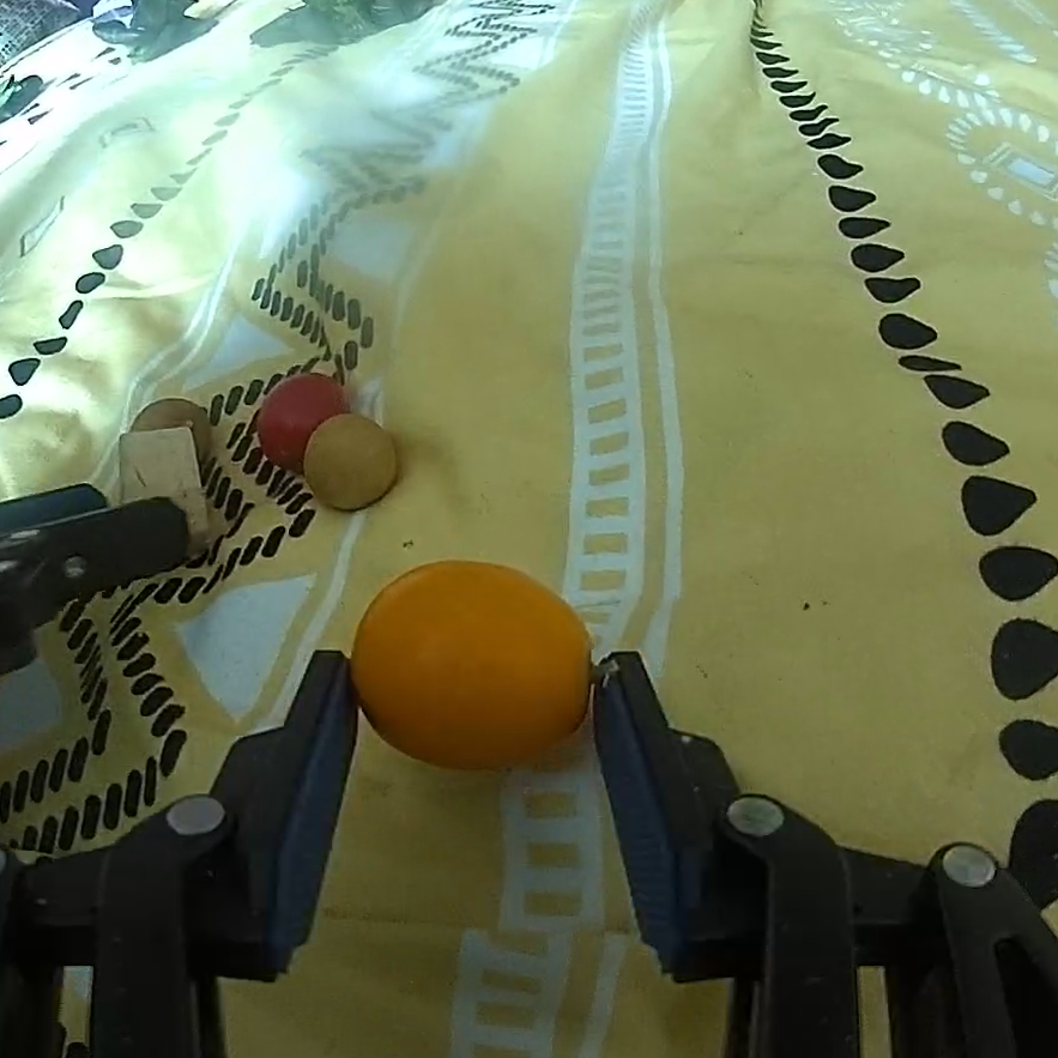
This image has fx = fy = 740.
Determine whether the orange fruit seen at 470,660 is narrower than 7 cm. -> yes
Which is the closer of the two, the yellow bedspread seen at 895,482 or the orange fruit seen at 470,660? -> It looks like the orange fruit is nearer.
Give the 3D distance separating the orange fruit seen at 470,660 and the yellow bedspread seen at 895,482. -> The distance is about 100 mm.
